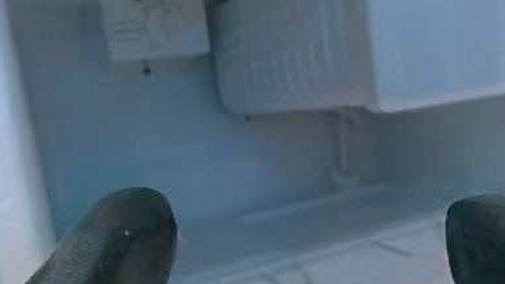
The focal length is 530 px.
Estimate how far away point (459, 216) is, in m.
0.10
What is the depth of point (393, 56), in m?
0.28
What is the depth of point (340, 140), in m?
0.54
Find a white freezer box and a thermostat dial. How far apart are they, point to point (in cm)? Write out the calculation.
White freezer box: at (423, 3), depth ≈ 28.8 cm
Thermostat dial: at (155, 26), depth ≈ 42.5 cm
Offset in the image plane ≈ 17.7 cm
Depth offset = 42.5 − 28.8 = 13.7 cm
Straight-line distance = √(offset in the image plane² + depth offset²) = √(17.7² + 13.7²) = 22.4 cm
